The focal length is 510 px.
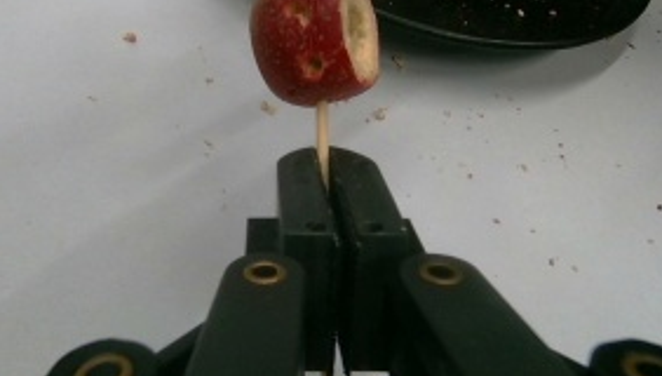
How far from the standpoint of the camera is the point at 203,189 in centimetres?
14.5

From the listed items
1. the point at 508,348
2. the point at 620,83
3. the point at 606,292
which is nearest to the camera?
the point at 508,348

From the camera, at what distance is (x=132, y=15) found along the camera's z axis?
6.80 inches

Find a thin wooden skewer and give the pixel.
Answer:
[320, 125]

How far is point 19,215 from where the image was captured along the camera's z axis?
126 millimetres

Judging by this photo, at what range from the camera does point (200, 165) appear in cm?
14.8

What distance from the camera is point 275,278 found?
0.229ft

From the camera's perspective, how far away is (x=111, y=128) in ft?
0.48

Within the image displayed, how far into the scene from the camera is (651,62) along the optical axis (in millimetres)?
235

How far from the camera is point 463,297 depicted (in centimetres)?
6.8

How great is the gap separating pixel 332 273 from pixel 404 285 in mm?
14

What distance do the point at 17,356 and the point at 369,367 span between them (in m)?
0.08

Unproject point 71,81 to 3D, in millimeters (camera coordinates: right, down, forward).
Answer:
(-82, -34, 152)

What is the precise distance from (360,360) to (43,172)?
0.342 ft

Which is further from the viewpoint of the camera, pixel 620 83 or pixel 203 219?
pixel 620 83

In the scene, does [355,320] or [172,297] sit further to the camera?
[172,297]

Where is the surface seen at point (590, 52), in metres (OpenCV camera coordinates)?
(0.110, -0.058, 0.228)

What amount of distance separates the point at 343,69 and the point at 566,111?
148 millimetres
